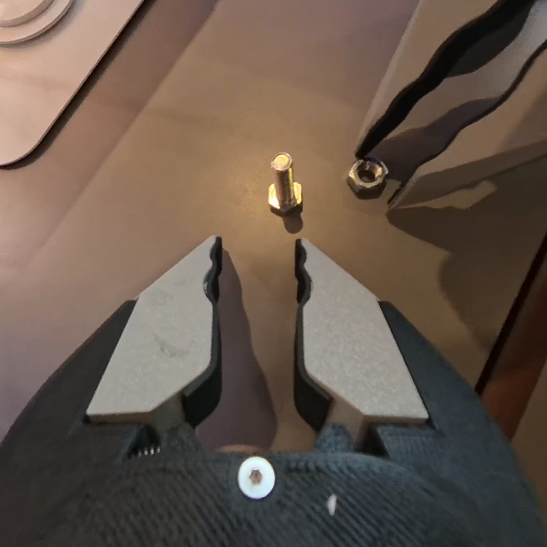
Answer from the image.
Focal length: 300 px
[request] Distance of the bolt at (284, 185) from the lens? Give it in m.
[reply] 0.137 m, roughly.
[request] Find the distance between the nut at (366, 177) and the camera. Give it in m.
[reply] 0.160 m from the camera.
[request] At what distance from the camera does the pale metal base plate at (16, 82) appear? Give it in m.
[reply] 0.188 m or so.
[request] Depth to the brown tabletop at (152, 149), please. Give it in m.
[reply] About 0.175 m from the camera.
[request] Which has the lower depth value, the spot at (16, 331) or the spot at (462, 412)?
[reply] That's the spot at (462, 412).
